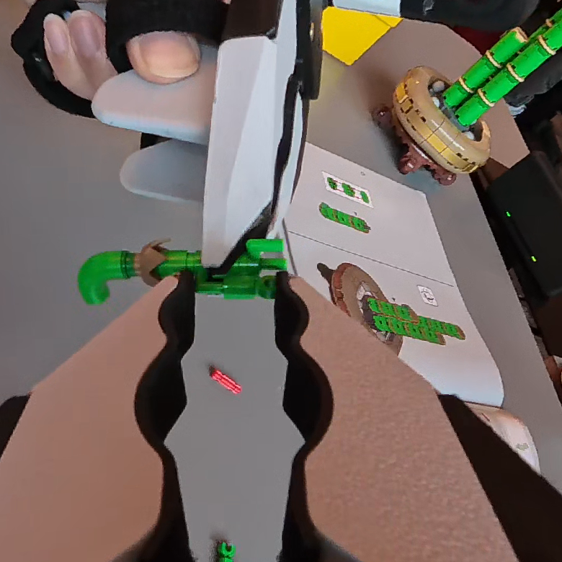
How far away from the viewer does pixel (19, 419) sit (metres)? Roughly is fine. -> It's roughly 0.09 m from the lens.
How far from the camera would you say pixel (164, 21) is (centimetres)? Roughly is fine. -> 18 cm.
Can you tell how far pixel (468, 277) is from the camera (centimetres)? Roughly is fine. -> It's about 48 cm away.
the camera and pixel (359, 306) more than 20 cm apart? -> Yes.
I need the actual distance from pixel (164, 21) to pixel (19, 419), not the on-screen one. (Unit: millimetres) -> Best guess: 133 mm.
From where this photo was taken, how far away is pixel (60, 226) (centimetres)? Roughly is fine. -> Roughly 26 cm from the viewpoint.
